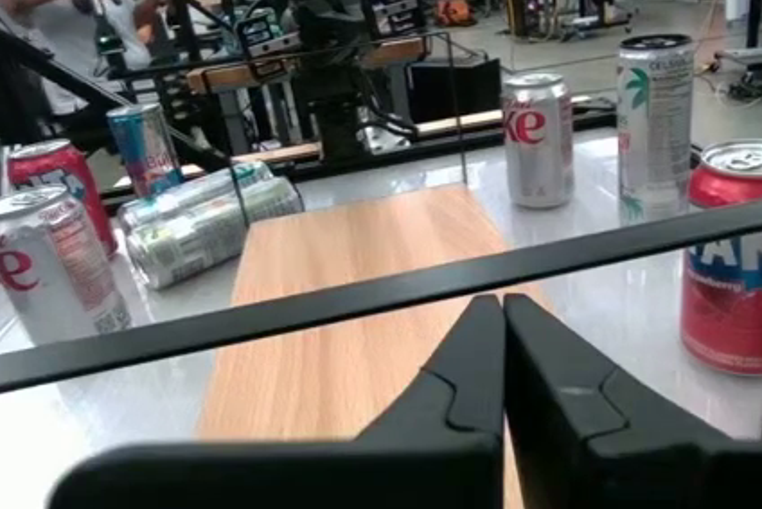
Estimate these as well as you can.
Which way must the silver can seen at 655,56 move to reach the Diet Coke can seen at 40,243, left or right?
left
Quick one: is the gripper right or left of the red can seen at 743,182 in the frame?
left
The Diet Coke can seen at 40,243 stays where it is. Does the silver can seen at 655,56 need to move up or down in the image to get there?
down
To head to the red can seen at 743,182, should the silver can seen at 655,56 move down or up in the image?
down
